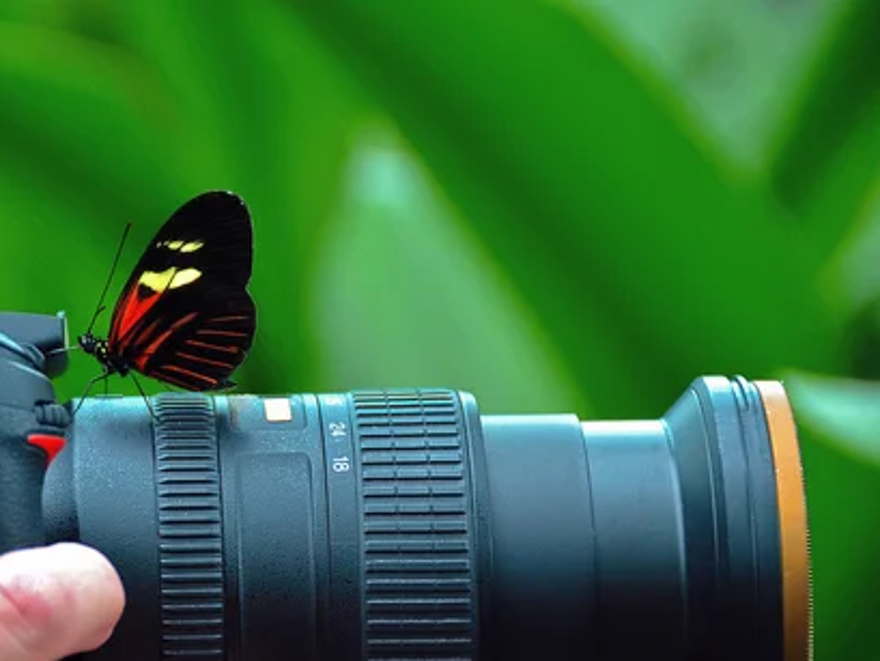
Camera distance of the butterfly located at 186,300? I need it in m. Number only.
0.503
how far is it the zoom ring located at 190,571 to the camera lens located at 459,578
I need it in m. Number only.
0.054
What's the camera's distance to the zoom ring located at 190,571? I need it in m. Number only.
0.482
Now find how far the orange lens ring located at 790,571 is from the butterfly located at 186,300. I need it in m. Number only.
0.133
